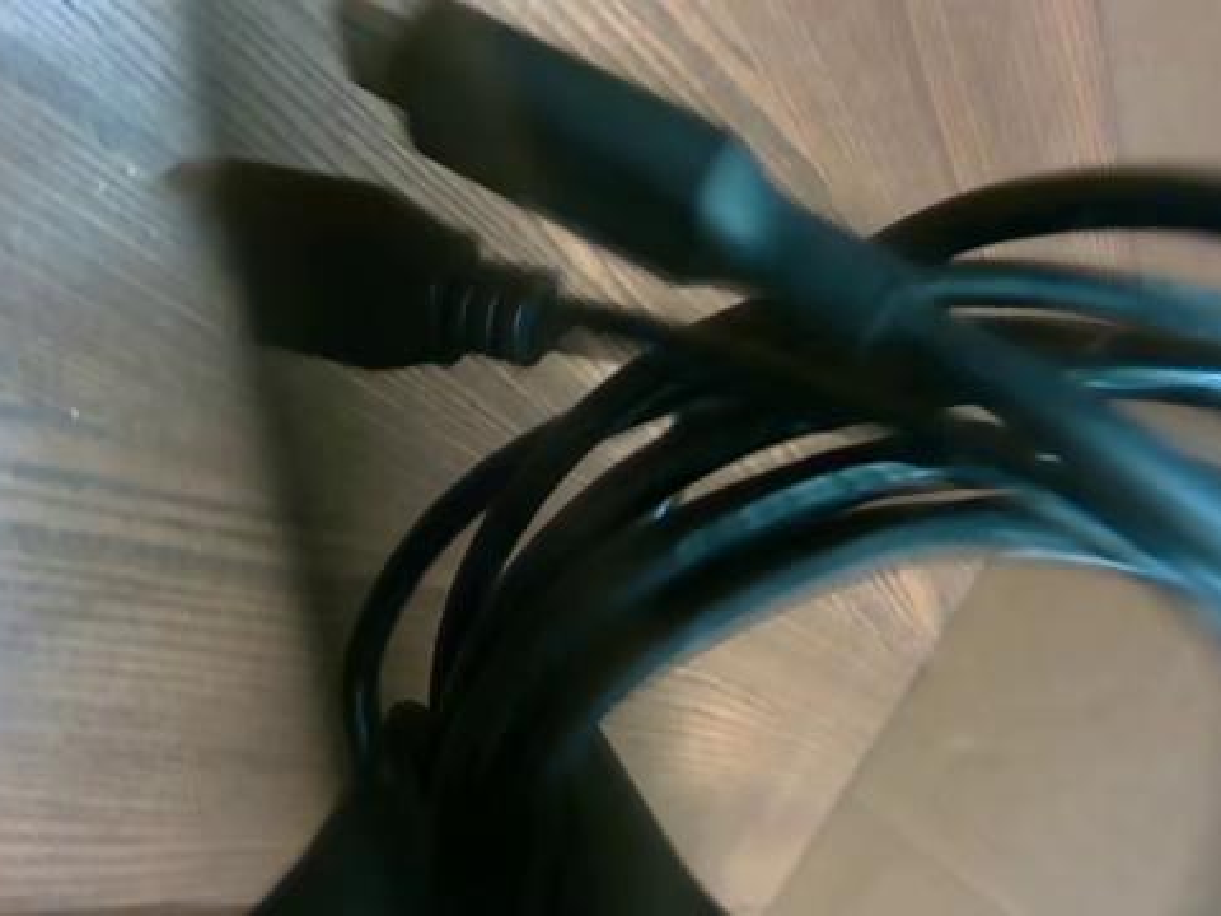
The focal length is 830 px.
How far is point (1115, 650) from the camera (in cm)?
79.3
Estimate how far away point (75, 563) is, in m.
0.291
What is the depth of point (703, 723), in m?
0.629
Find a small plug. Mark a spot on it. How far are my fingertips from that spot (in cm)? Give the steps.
Where the fingertips would meet: at (500, 751), depth: about 9.5 cm
Small plug: at (372, 293), depth: about 31.9 cm
Ahead = object depth - fingertip depth = 31.9 - 9.5 = 22.4 cm
Right of the fingertips: about -5.2 cm
Down from the fingertips: about -9.7 cm
Straight-line distance = sqrt(ahead^2 + right^2 + down^2) = sqrt(22.4^2 + (-5.2)^2 + (-9.7)^2) = 25.0 cm
